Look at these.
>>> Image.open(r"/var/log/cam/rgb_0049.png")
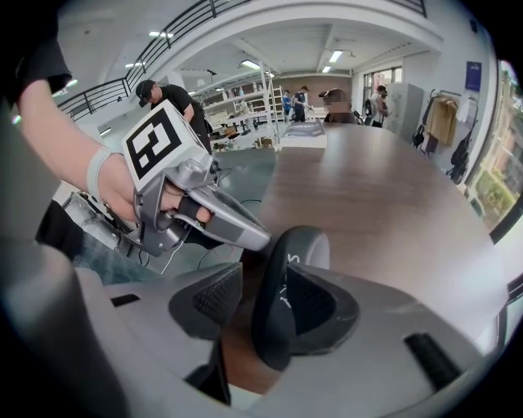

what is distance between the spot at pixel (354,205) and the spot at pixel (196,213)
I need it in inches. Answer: Roughly 10.9 in.
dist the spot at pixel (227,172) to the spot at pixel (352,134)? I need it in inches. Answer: My estimate is 77.2 in.
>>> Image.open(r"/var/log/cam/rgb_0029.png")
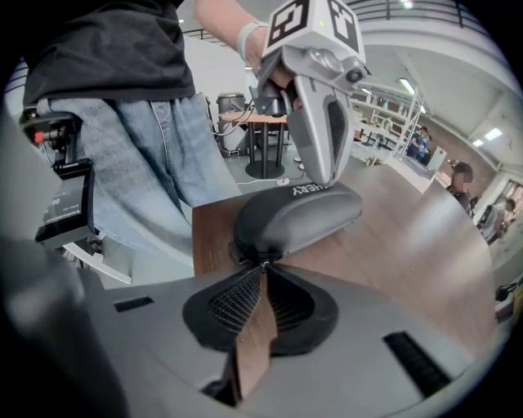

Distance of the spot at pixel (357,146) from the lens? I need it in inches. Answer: I'd estimate 87.6 in.
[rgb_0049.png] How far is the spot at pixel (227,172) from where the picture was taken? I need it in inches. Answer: I'd estimate 83.8 in.
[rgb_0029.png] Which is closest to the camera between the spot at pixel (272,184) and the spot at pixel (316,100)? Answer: the spot at pixel (316,100)
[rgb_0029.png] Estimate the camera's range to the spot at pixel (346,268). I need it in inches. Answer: Roughly 4.9 in.
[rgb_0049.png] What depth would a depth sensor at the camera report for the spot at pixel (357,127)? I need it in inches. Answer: 26.7 in.
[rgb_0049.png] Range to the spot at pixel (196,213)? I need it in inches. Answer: Close to 4.5 in.
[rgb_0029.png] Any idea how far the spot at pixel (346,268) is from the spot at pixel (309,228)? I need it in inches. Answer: Around 3.3 in.
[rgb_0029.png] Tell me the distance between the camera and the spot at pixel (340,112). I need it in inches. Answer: Depth: 4.1 in.
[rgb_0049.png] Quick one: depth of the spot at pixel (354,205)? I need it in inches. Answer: It's roughly 8.7 in from the lens.
